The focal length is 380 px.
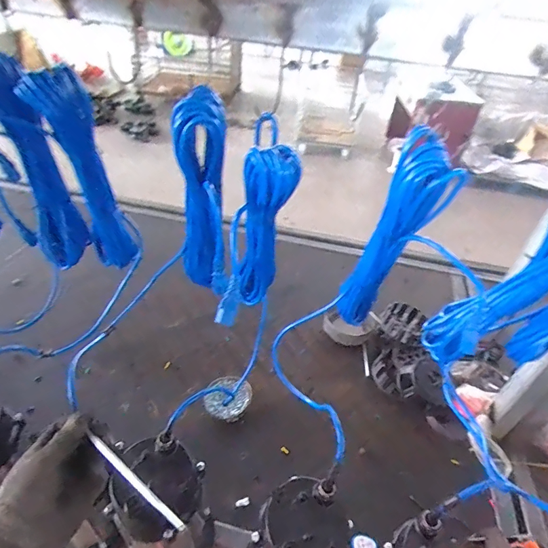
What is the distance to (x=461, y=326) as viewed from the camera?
25.09 inches

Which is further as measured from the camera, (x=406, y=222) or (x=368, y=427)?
(x=368, y=427)

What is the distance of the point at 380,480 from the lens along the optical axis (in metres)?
0.853

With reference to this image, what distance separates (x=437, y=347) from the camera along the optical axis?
2.215 ft

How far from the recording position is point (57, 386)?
0.934m

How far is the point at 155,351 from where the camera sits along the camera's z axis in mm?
975

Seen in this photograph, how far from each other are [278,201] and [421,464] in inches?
27.15

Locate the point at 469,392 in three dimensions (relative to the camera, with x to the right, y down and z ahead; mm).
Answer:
(448, 271, 882)

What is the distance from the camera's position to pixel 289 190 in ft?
1.695

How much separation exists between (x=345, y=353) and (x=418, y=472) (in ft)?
1.051

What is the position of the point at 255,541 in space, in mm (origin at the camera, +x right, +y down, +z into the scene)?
(-25, 360, 518)

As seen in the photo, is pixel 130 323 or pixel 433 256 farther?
pixel 433 256

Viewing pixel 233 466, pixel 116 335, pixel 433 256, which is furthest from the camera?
pixel 433 256

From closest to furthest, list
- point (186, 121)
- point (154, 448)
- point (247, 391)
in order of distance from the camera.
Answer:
point (186, 121), point (154, 448), point (247, 391)

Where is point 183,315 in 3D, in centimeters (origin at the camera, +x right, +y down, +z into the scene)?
(-24.0, 10.9, 102.1)

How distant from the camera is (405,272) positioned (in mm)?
1207

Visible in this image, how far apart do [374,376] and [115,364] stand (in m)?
0.638

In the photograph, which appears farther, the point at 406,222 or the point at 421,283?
the point at 421,283

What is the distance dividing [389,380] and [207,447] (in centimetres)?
44.5

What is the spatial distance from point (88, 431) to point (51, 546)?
104 millimetres

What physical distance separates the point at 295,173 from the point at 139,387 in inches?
26.25

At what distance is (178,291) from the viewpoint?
3.328 feet

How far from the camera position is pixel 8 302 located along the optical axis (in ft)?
3.867
